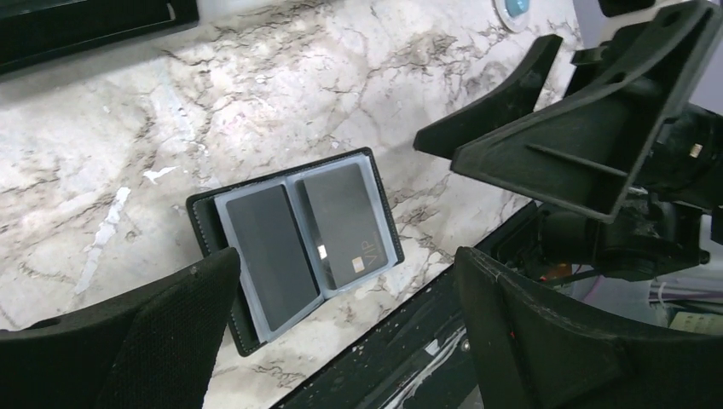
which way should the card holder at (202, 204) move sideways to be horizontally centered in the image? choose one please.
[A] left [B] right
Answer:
B
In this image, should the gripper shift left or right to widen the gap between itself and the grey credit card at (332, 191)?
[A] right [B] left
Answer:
A
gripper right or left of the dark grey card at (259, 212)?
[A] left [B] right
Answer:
B
